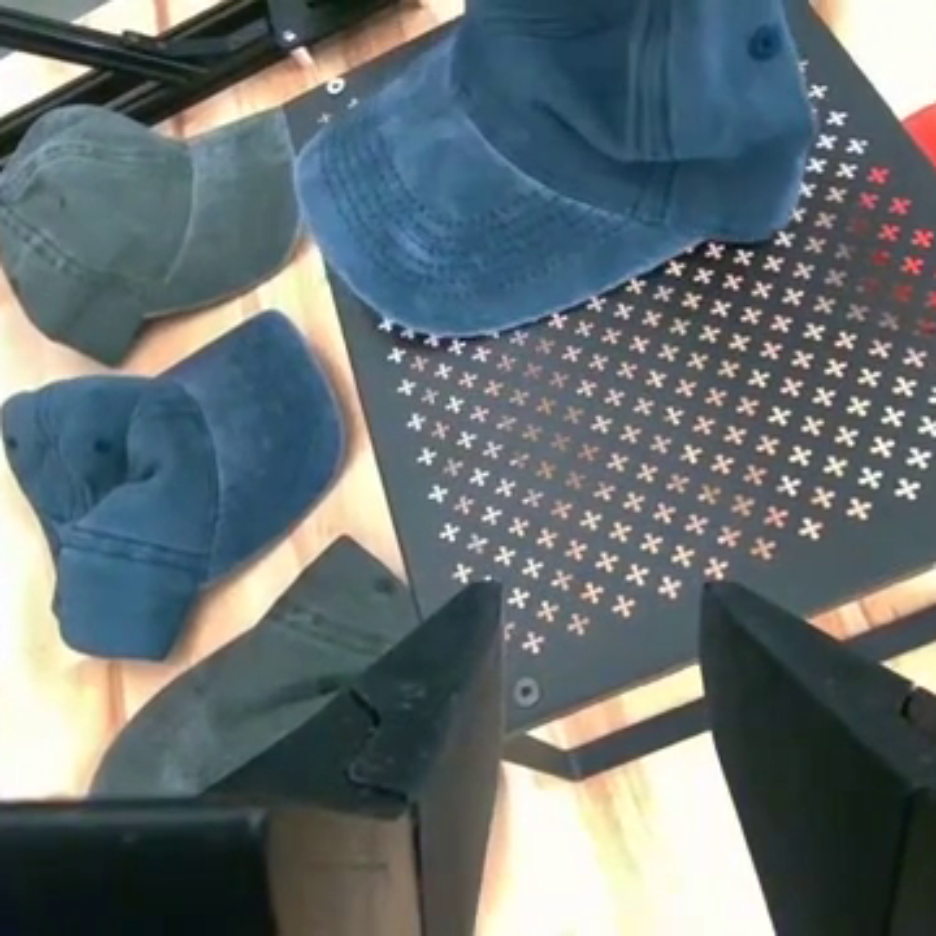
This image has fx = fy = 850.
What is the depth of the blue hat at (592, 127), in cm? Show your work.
Real size ~ 18.7 cm
Endpoints: (311, 228), (796, 55)
Size in pixels = sqrt((796 - 311)**2 + (228 - 55)**2) = 515 px
Distance = focal length * real size / size in pixels = 850 * 18.7 / 515 = 30.9 cm
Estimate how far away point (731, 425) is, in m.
0.29
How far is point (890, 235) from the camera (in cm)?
30.1
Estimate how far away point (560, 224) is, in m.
0.31
